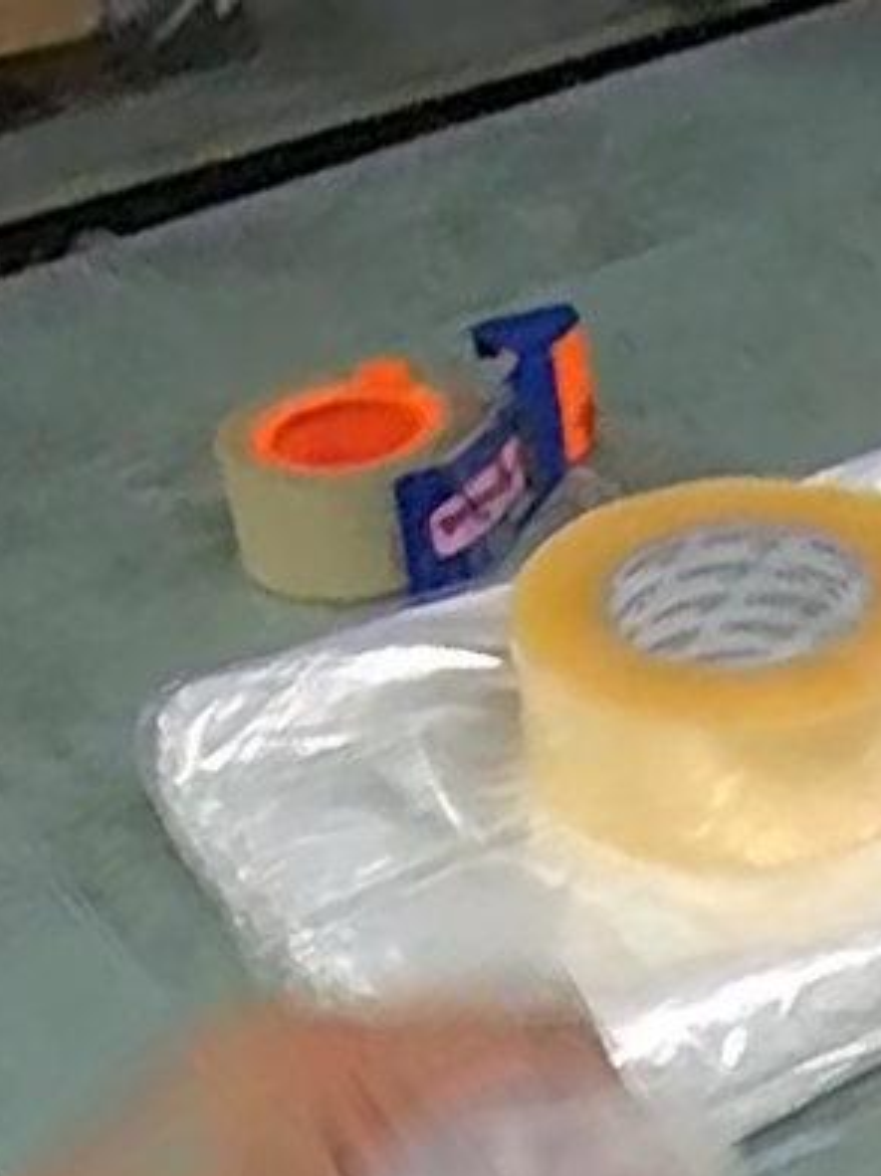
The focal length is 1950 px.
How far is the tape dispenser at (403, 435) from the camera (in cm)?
77.9
